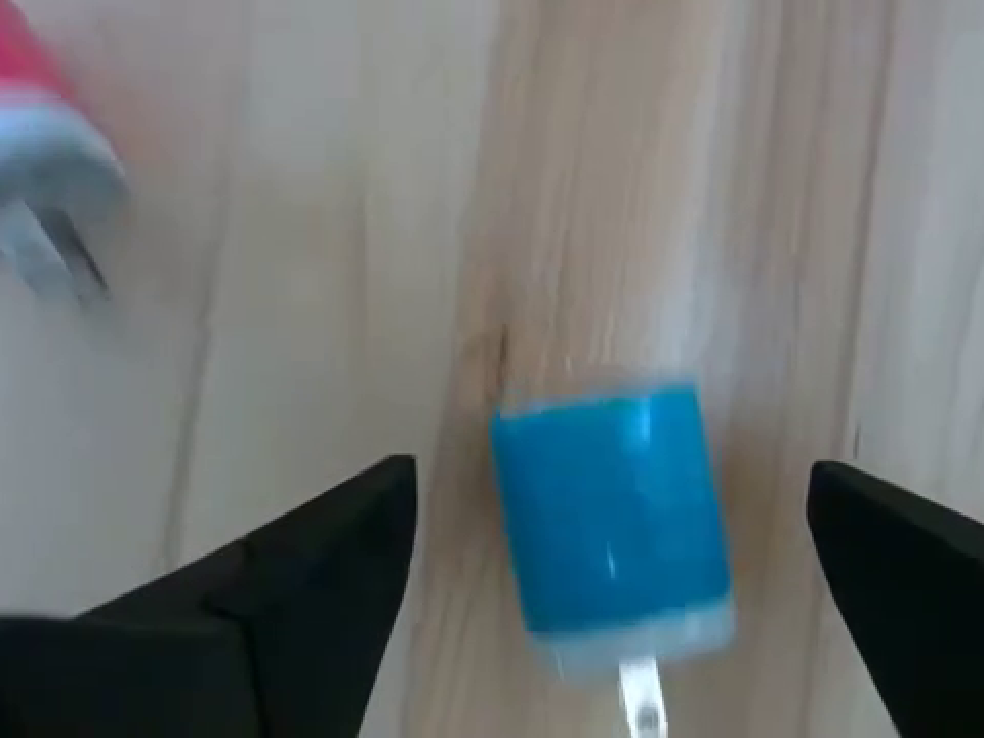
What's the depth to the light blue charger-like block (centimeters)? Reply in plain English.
The scene depth at the light blue charger-like block is 9.6 cm.
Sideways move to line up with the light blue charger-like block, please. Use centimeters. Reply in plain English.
I need to move sideways to line up with the light blue charger-like block, and the move is 0.2 cm to the left.
